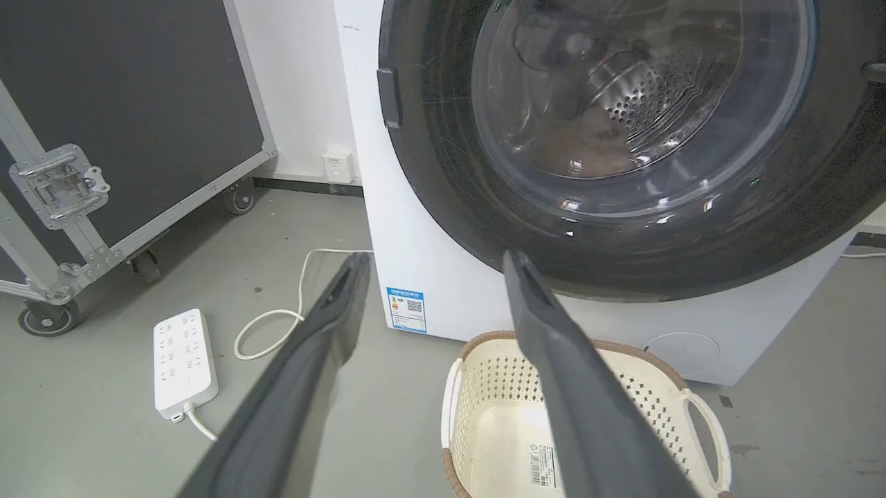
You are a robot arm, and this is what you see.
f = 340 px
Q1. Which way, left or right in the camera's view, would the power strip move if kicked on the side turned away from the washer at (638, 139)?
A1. Right.

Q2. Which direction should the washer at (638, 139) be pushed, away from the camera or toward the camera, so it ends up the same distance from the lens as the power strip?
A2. Away from the camera.

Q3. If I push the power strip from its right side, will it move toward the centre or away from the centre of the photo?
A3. Away from the centre.

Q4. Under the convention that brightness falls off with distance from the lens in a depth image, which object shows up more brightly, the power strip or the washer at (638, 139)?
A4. The washer.

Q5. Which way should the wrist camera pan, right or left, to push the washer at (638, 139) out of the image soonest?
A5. Left.

